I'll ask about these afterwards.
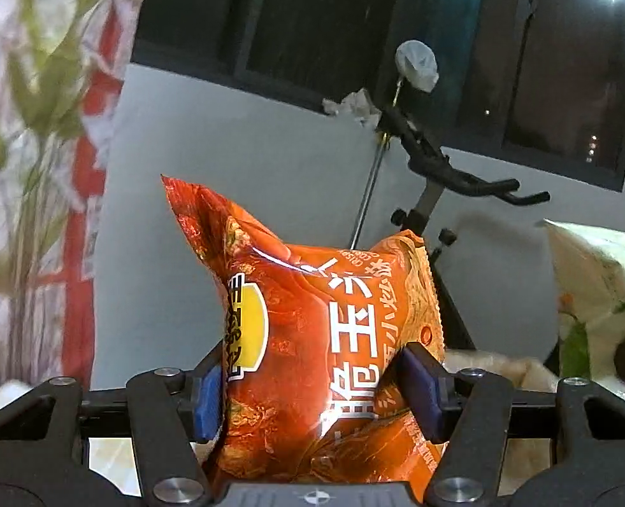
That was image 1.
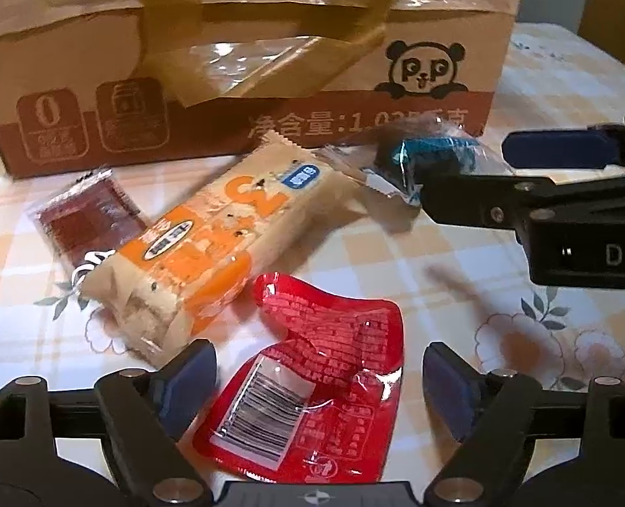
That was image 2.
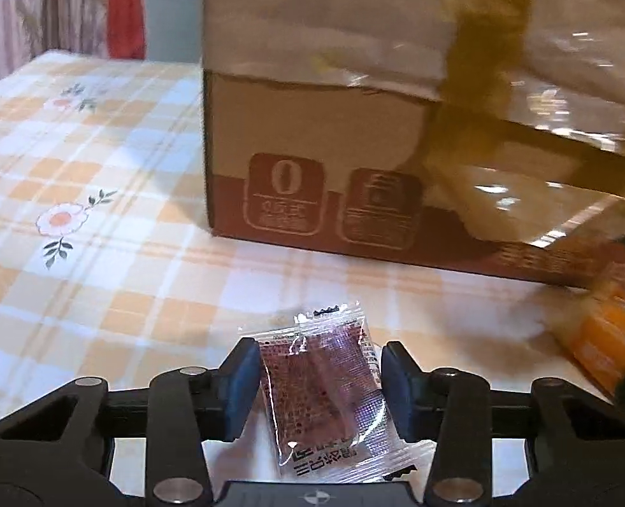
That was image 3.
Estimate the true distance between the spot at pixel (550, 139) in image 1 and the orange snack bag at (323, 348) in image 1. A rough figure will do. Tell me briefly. roughly 1.6 m
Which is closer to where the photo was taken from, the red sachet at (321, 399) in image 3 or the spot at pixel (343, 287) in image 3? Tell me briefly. The red sachet at (321, 399) in image 3, I think.
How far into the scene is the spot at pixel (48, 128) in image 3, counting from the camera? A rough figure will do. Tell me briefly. Approximately 0.3 m.
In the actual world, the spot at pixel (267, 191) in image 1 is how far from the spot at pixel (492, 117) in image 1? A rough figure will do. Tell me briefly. roughly 0.9 m
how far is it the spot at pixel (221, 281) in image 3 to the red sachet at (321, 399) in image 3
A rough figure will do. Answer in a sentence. I'd say 0.1 m.
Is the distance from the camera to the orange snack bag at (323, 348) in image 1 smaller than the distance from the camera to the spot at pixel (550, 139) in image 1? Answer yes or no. yes
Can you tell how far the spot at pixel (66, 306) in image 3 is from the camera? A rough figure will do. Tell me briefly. 0.2 m or so.
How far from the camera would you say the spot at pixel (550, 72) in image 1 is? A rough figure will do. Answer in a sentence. Its depth is about 1.4 m.
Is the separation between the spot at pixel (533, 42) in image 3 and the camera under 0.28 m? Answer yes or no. yes
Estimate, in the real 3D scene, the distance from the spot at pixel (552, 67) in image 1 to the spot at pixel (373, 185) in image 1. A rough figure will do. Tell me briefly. Roughly 0.8 m in a straight line.
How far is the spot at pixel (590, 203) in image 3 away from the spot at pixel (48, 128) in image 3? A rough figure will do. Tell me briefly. Roughly 0.4 m.
